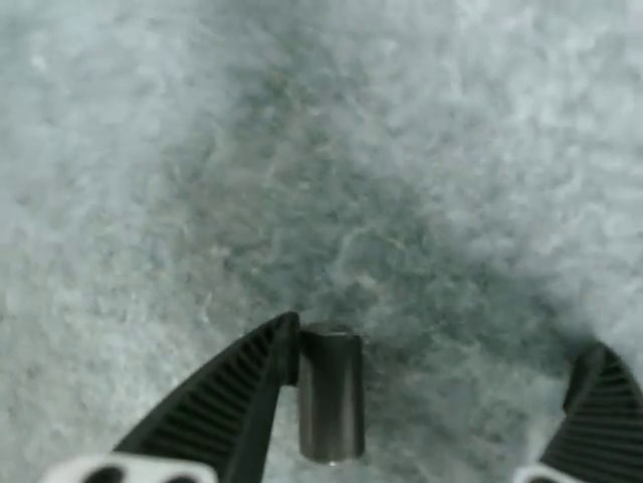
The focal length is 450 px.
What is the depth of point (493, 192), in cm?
11.8
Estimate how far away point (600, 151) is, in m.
0.11
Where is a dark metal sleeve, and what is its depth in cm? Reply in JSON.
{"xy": [331, 393], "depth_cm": 11.7}
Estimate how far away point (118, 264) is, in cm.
15.2
